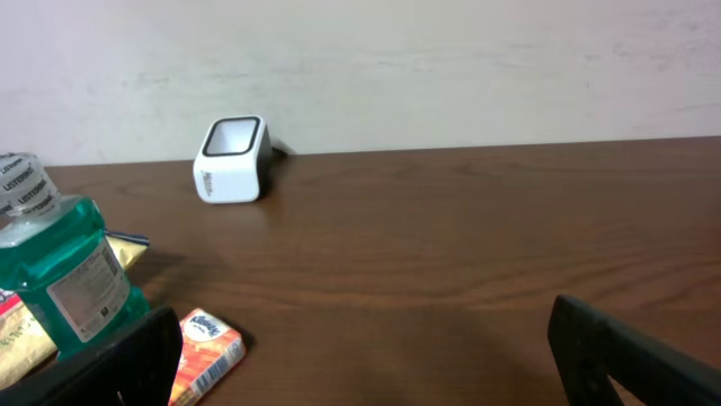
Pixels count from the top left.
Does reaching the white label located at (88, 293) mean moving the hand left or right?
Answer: Hmm, left.
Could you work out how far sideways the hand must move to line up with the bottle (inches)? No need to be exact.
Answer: Maybe 8 inches to the left.
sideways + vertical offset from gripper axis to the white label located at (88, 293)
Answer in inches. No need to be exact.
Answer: It's 8 inches to the left and 4 inches down in the gripper's frame.
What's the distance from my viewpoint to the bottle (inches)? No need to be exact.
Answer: Depth: 10 inches.
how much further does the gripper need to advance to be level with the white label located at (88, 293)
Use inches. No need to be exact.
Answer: 5 inches from the fingertips.
